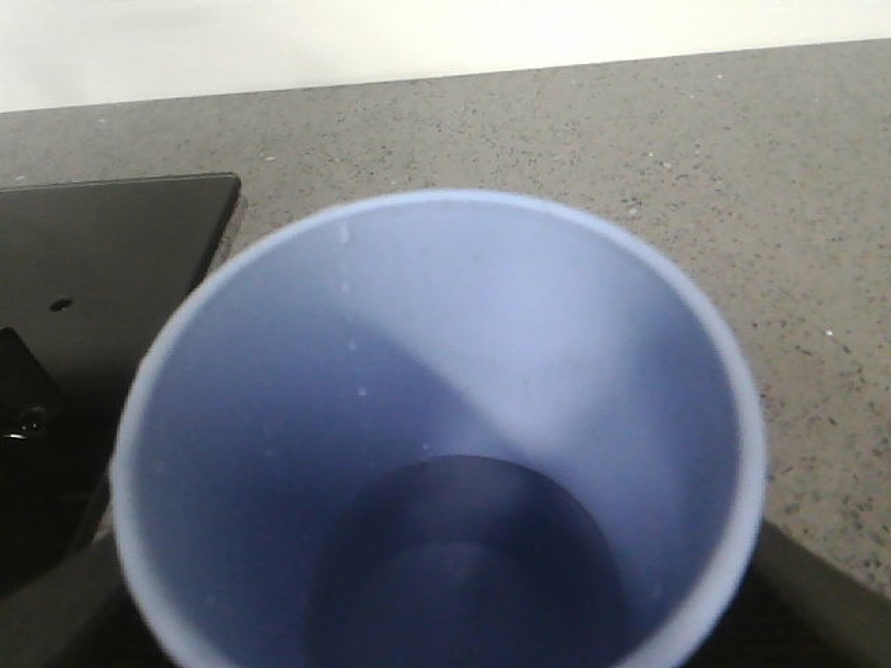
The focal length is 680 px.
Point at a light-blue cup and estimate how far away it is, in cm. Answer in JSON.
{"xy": [446, 388], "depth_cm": 11.8}
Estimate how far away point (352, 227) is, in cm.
9.6
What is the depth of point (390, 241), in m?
0.099
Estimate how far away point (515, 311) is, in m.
0.105
